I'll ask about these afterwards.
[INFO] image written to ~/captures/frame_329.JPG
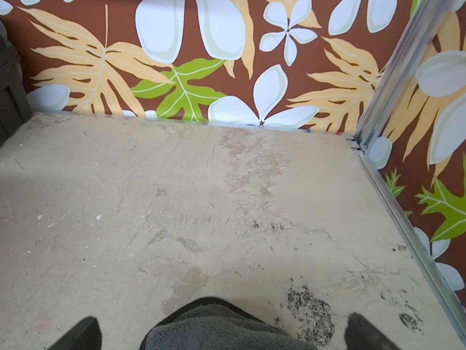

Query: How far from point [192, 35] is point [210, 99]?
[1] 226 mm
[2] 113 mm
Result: [2] 113 mm
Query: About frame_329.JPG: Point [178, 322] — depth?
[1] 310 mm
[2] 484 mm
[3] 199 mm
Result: [3] 199 mm
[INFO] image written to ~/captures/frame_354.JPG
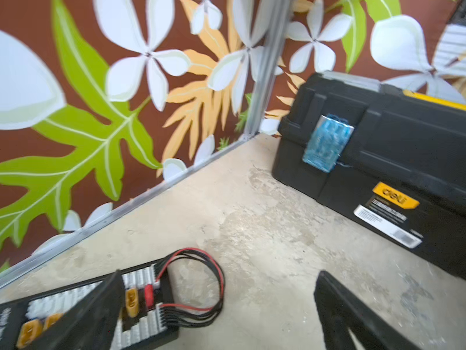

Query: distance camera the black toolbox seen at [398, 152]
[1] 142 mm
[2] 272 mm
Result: [2] 272 mm
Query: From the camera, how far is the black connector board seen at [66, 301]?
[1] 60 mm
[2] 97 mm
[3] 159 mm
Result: [3] 159 mm
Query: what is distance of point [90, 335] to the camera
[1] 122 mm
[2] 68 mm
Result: [2] 68 mm
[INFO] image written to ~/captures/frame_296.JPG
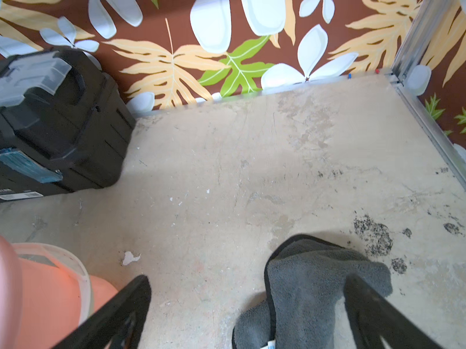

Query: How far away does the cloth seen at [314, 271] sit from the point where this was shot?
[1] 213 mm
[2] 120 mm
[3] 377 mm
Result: [1] 213 mm
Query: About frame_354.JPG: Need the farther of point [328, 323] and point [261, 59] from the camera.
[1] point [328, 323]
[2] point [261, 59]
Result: [2] point [261, 59]
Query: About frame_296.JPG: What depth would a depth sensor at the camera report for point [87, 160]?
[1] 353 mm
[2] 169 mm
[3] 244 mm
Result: [1] 353 mm
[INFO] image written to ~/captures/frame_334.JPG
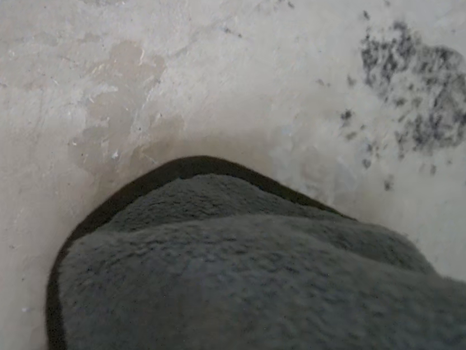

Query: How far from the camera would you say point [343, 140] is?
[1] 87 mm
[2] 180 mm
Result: [2] 180 mm
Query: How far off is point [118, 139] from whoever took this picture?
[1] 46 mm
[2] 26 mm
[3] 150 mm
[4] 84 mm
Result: [3] 150 mm
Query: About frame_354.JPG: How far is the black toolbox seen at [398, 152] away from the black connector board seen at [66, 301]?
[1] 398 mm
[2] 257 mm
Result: [1] 398 mm
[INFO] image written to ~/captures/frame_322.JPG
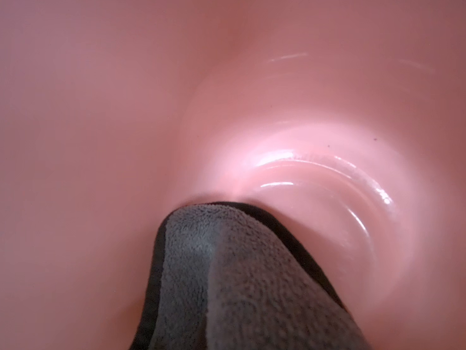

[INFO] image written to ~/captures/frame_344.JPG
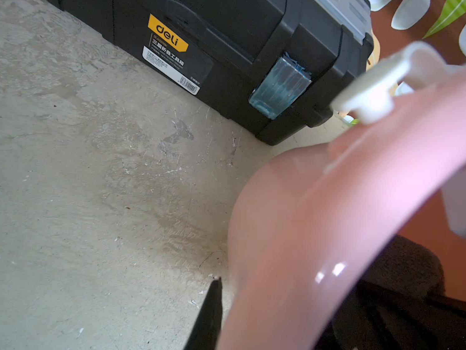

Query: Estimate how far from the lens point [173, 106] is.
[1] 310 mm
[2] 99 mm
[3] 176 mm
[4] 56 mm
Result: [1] 310 mm
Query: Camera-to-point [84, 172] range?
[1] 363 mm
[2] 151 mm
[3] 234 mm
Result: [3] 234 mm
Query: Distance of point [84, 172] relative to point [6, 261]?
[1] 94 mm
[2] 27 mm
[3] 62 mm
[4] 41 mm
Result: [1] 94 mm
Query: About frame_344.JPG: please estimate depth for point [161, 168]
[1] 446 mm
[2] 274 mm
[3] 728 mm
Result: [2] 274 mm
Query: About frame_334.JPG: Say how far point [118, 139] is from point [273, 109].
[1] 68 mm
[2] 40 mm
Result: [1] 68 mm
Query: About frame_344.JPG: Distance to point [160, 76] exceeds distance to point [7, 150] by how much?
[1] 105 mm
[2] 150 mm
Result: [1] 105 mm
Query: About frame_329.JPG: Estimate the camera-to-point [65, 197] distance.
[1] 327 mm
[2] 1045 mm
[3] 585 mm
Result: [1] 327 mm
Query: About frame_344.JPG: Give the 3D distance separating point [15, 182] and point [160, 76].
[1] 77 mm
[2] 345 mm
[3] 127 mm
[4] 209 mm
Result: [4] 209 mm
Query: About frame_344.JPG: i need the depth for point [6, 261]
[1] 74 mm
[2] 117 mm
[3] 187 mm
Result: [3] 187 mm
